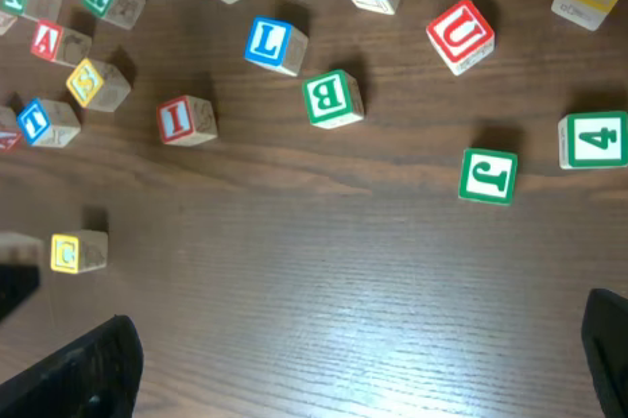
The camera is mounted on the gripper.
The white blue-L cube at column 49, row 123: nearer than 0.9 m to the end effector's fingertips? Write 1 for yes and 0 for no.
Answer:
1
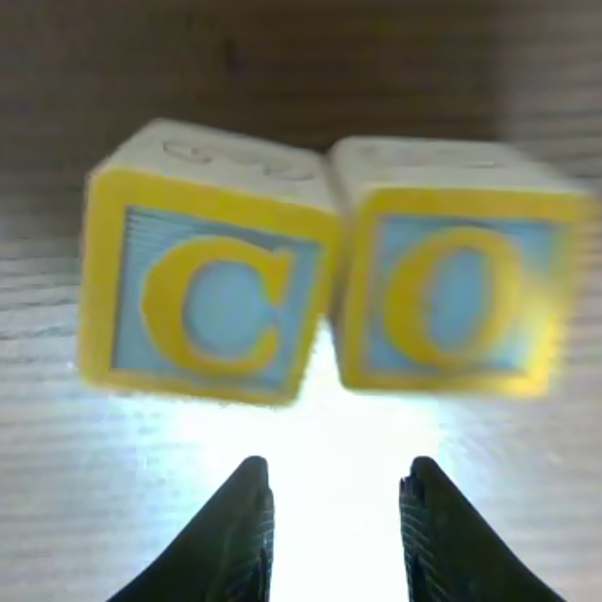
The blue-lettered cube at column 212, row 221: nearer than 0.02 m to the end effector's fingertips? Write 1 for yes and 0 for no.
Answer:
0
